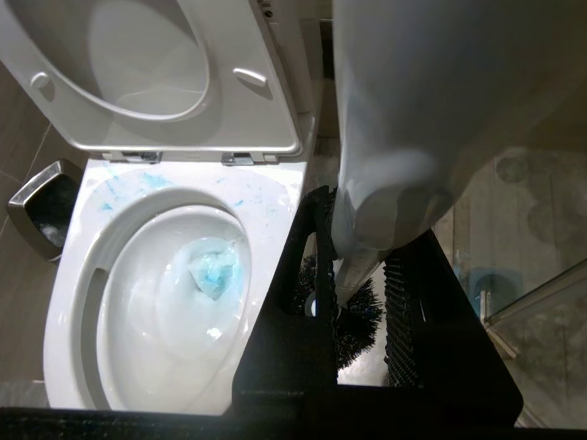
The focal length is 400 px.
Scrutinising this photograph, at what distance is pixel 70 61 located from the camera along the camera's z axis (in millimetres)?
566

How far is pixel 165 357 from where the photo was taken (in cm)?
73.5

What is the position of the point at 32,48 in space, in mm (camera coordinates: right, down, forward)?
(-335, -220, 527)

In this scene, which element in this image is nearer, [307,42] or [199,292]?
[307,42]

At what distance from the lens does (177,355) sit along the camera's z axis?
2.435 ft

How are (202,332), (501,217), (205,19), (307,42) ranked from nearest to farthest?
(205,19), (307,42), (202,332), (501,217)

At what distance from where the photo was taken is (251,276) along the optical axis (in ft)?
2.019

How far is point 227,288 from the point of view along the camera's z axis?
77.9cm

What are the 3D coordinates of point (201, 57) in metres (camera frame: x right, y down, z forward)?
(-0.120, -0.214, 0.528)

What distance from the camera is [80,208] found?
709 mm

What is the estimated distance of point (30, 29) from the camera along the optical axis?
0.512 m

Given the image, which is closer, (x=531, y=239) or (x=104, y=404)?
(x=104, y=404)

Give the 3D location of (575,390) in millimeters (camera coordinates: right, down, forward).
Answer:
(599, 363, 794)

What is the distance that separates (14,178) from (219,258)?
1.753 feet

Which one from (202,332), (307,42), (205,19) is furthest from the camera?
(202,332)

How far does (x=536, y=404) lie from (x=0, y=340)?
3.918 feet

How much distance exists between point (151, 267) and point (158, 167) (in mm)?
204

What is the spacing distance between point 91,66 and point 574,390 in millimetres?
1081

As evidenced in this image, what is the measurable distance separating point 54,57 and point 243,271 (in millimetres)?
446

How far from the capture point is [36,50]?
0.529 metres

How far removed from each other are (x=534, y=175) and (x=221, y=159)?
806 mm

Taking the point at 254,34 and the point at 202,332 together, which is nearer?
the point at 254,34

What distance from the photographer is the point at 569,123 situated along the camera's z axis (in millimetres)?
900
